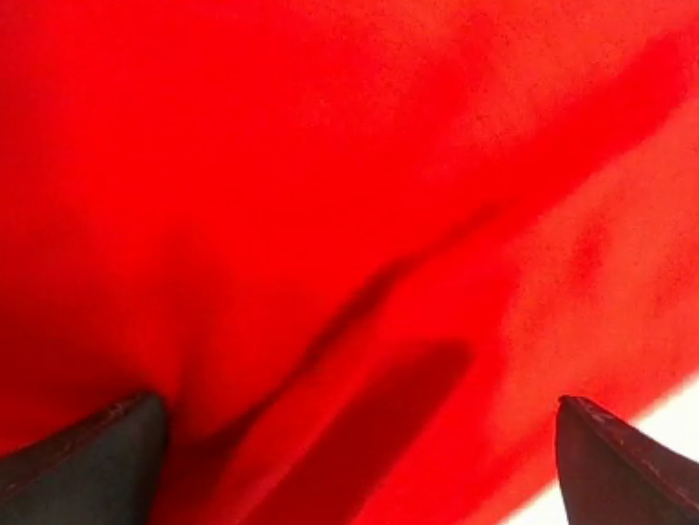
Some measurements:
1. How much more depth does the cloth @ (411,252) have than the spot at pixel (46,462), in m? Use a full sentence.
Measured from the camera, the cloth @ (411,252) sits behind the spot at pixel (46,462) by 0.046 metres.
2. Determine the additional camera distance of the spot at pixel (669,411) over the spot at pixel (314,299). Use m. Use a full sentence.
Subtracting the depth of the spot at pixel (314,299) from that of the spot at pixel (669,411) gives 0.066 metres.
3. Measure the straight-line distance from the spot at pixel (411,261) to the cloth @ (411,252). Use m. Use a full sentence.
The spot at pixel (411,261) and the cloth @ (411,252) are 0.002 metres apart.
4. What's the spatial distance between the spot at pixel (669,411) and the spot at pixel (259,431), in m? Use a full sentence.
The actual distance between the spot at pixel (669,411) and the spot at pixel (259,431) is close to 0.134 metres.
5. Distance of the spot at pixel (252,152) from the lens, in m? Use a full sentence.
By my estimate, the spot at pixel (252,152) is 0.134 metres from the camera.
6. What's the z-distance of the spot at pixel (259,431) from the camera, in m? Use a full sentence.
By my estimate, the spot at pixel (259,431) is 0.149 metres from the camera.
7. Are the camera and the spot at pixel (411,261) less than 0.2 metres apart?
Yes
